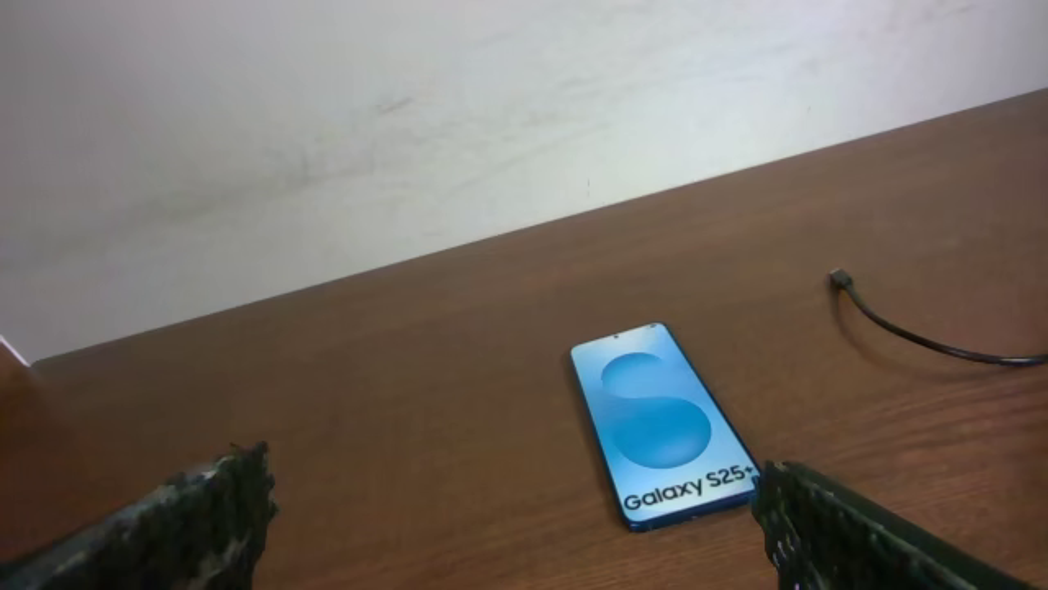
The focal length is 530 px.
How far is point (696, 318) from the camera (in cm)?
41.2
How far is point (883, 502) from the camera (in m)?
0.254
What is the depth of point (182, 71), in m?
0.517
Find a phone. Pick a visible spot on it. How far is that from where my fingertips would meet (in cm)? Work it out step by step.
Where the fingertips would meet: pixel (520, 485), depth ≈ 9.5 cm
Phone: pixel (682, 467), depth ≈ 29.3 cm
Ahead = object depth - fingertip depth = 29.3 - 9.5 = 19.8 cm
Right of the fingertips ≈ 8.7 cm
Down from the fingertips ≈ 6.0 cm
Distance = √(ahead² + right² + down²) = √(19.8² + 8.7² + 6.0²) = 22.4 cm
